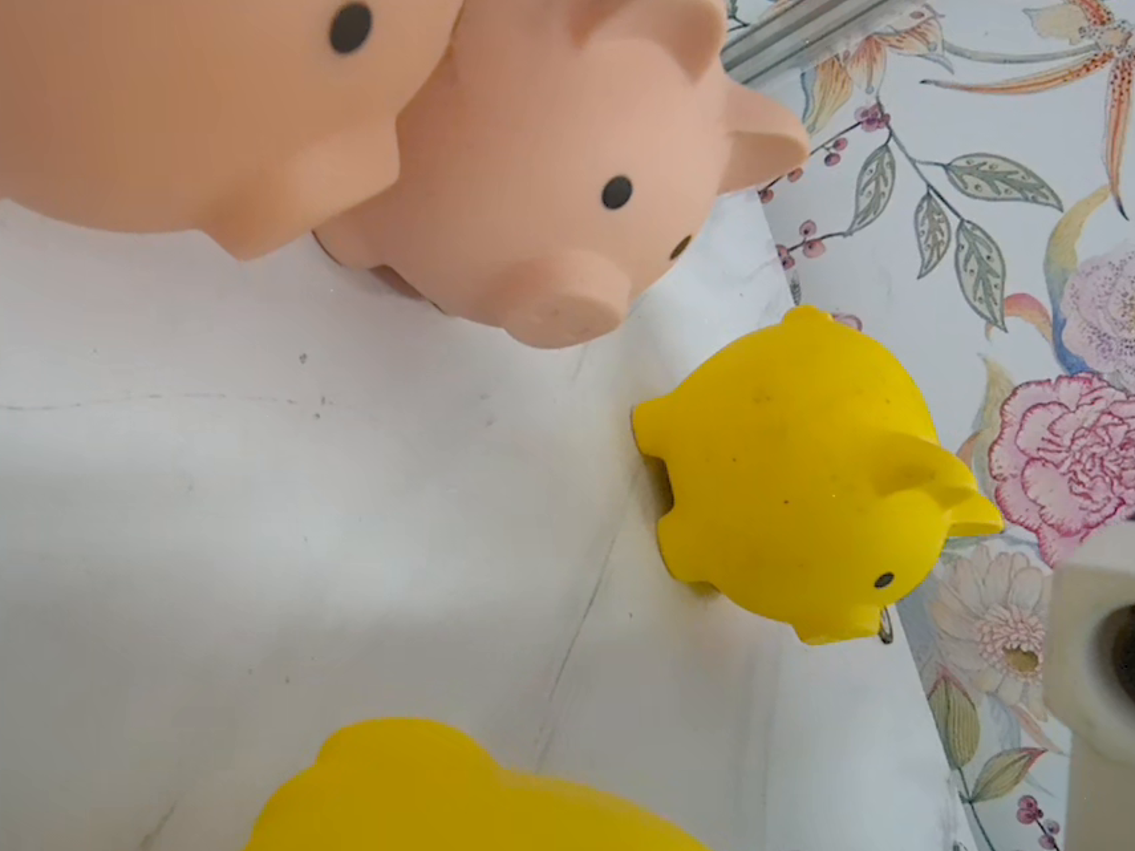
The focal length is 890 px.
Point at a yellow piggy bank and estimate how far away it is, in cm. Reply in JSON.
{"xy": [827, 498], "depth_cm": 31.0}
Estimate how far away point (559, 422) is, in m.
0.32
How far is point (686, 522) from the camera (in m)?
0.35
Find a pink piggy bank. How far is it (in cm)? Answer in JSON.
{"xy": [579, 133], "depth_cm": 19.1}
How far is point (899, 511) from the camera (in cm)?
30.7
